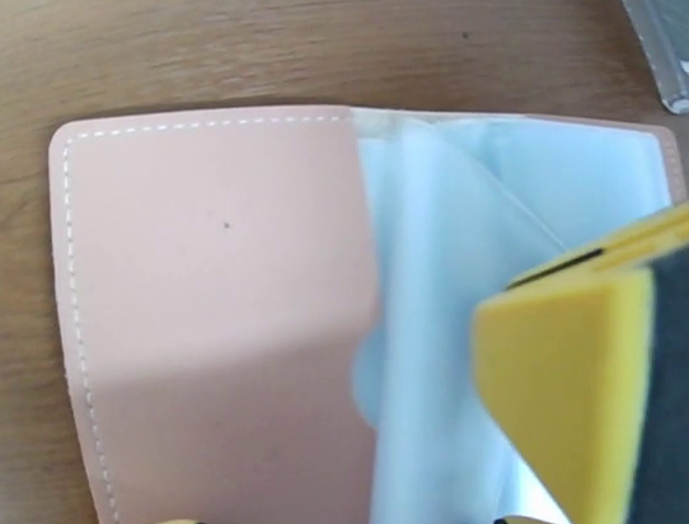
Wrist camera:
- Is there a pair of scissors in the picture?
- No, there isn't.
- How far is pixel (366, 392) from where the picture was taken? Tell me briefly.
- It's roughly 101 millimeters from the lens.
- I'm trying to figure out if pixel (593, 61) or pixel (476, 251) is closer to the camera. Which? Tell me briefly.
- Pixel (476, 251) is closest.
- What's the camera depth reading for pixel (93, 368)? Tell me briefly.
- It's 87 millimeters away.
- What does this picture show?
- A pink card holder with white stitching lies open on a wooden surface, showing clear plastic sleeves partly covered by a yellow and black object.
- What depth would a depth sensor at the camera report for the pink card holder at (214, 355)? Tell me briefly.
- Depth: 94 millimeters.
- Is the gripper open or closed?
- The gripper looks open, with its two yellow tips apart at the bottom edge.
